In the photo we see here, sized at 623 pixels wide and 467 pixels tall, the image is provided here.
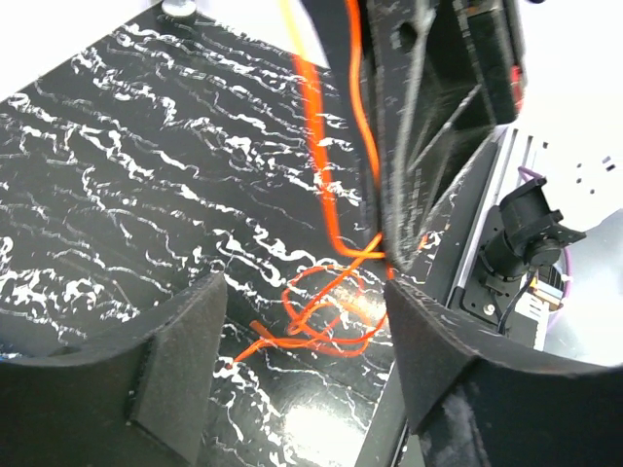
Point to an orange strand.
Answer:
(316, 146)

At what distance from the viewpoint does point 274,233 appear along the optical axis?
1.749ft

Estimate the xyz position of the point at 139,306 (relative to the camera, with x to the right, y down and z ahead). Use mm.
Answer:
(-209, 85, 456)

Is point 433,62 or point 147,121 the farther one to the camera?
point 147,121

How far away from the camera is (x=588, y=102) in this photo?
63.5cm

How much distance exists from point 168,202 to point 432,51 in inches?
18.31

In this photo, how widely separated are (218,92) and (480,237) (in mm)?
497

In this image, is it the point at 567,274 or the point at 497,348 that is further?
the point at 567,274

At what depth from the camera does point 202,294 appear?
118mm

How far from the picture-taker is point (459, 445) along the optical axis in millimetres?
77

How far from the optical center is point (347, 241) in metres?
0.543

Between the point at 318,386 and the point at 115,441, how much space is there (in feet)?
1.303

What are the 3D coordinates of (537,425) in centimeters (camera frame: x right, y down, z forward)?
(3.3, 2.8, 5.6)

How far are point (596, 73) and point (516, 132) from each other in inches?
5.83

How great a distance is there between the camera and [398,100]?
129 millimetres

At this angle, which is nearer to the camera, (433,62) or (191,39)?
(433,62)

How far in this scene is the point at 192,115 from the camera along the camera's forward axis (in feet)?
2.061

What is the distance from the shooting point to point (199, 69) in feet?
2.259
